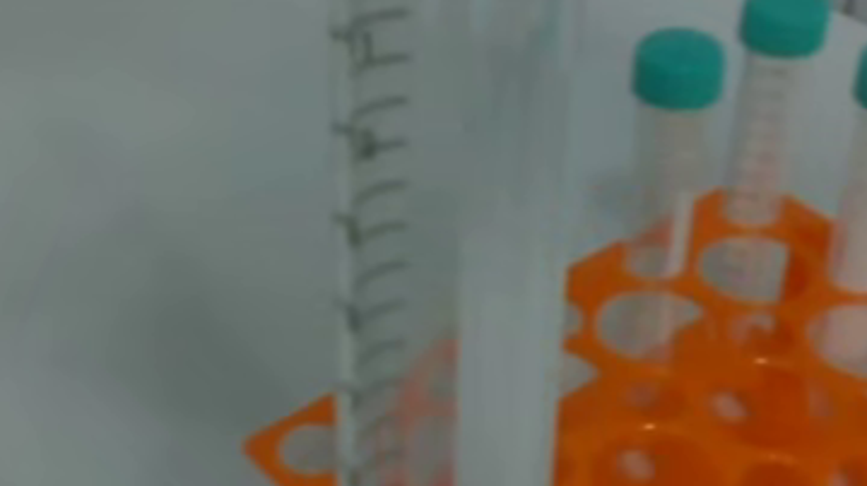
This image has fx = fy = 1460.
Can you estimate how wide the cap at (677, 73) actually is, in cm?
2.0 cm
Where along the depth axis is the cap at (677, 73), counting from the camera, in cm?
33.3 cm
